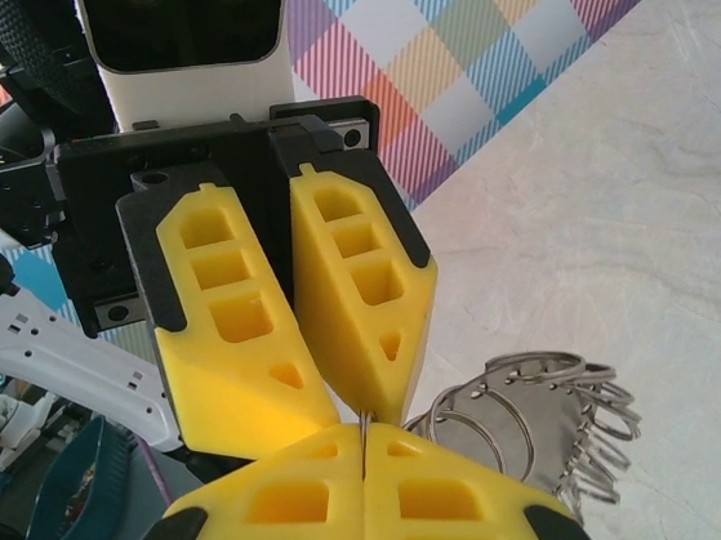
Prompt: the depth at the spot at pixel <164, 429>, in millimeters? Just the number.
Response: 460

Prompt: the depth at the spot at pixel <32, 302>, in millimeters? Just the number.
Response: 417

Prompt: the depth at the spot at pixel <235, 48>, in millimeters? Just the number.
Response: 122

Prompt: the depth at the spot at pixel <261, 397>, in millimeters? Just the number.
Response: 93

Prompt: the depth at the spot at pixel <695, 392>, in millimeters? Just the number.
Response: 343

